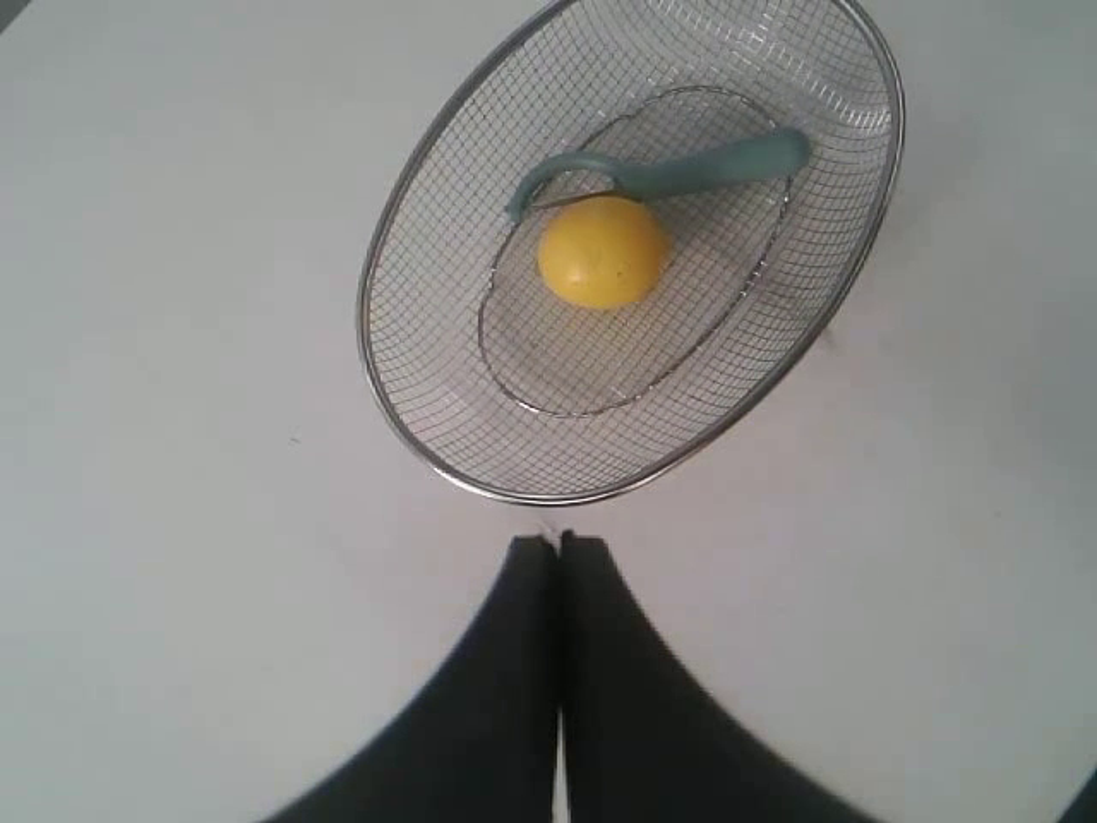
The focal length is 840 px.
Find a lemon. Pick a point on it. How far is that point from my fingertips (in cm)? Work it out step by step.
Where the fingertips would meet: pixel (558, 597), depth ≈ 12.0 cm
Lemon: pixel (602, 251), depth ≈ 40.3 cm
Ahead = object depth - fingertip depth = 40.3 - 12.0 = 28.3 cm
Right of the fingertips ≈ 2.5 cm
Down from the fingertips ≈ -9.0 cm
Straight-line distance = √(ahead² + right² + down²) = √(28.3² + 2.5² + (-9.0)²) = 29.8 cm
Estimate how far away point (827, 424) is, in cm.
43.3
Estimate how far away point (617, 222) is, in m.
0.406
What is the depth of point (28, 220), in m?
0.542
